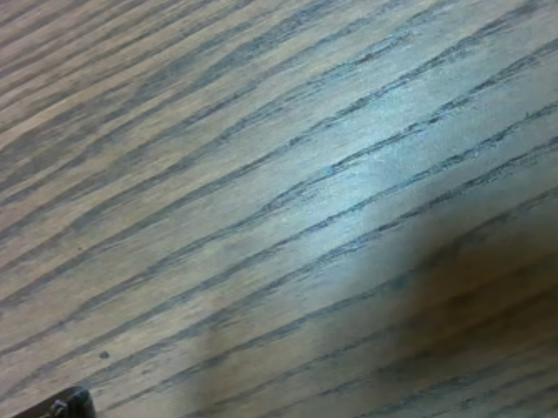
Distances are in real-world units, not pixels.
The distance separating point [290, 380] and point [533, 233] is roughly 6.8 cm.
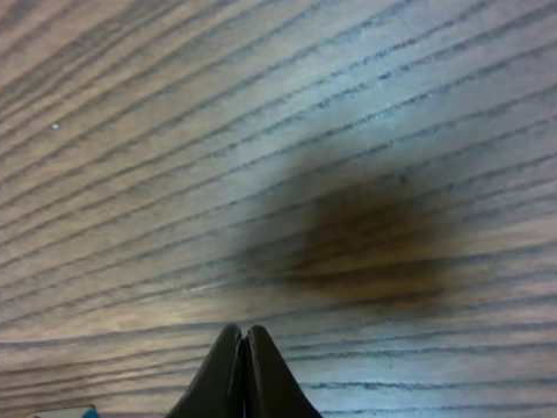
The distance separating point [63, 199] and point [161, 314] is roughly 5.6 cm.
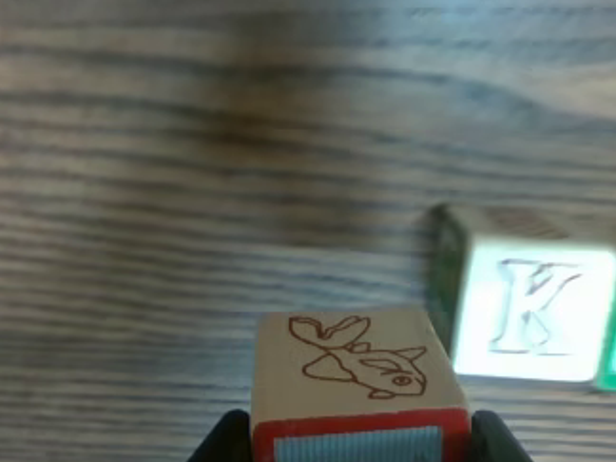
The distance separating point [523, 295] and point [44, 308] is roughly 11.2 cm.
